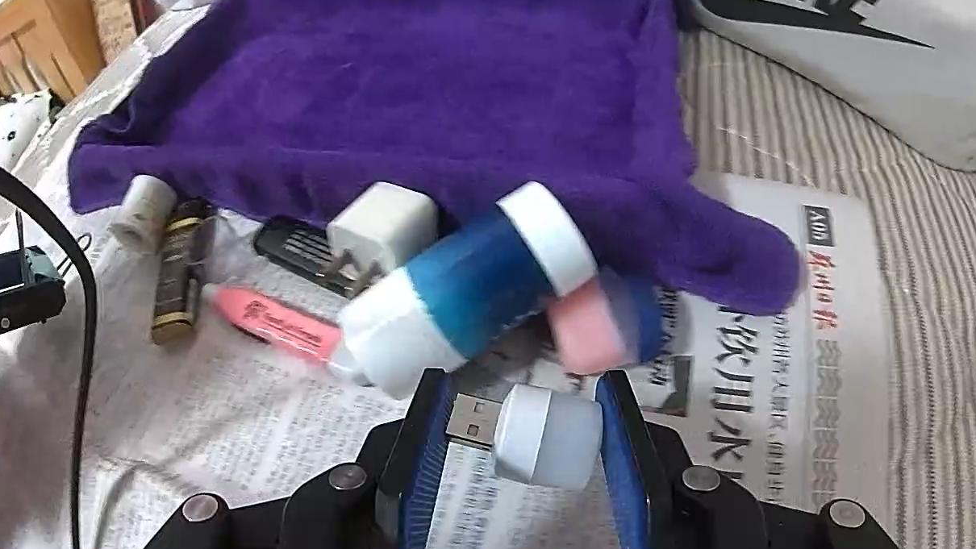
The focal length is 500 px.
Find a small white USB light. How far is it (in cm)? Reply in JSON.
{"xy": [542, 435], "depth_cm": 10.1}
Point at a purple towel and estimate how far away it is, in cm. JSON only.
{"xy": [426, 88], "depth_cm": 25.5}
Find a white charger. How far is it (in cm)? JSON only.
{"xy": [381, 234], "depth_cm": 15.7}
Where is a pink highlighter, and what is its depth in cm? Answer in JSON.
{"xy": [280, 326], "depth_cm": 16.5}
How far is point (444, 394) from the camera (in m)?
0.104
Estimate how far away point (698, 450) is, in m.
0.145
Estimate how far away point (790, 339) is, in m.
0.163
